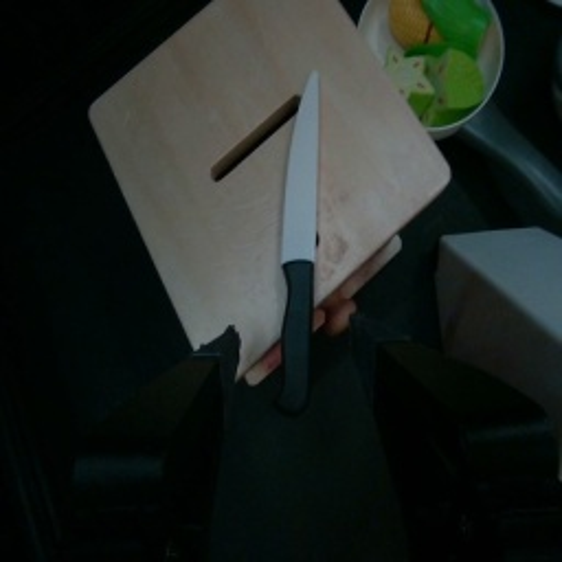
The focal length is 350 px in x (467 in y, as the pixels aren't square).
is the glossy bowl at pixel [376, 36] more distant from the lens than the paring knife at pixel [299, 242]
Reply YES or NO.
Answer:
YES
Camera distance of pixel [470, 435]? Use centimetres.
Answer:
7.1 cm
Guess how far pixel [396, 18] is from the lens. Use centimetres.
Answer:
30.6 cm
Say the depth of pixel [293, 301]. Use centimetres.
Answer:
16.6 cm
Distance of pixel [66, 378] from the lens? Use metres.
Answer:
0.295 m
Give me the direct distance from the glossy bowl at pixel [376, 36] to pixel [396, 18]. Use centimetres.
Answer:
2.0 cm
